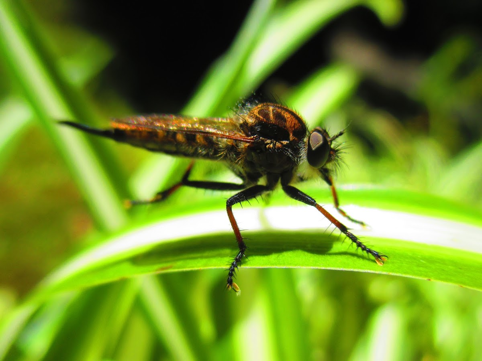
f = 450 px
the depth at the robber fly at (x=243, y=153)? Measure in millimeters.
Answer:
32 mm
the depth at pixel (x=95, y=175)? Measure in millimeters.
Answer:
38 mm
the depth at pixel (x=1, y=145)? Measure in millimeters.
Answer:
45 mm
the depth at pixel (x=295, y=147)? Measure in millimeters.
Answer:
32 mm
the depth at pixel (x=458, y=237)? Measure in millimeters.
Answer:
28 mm
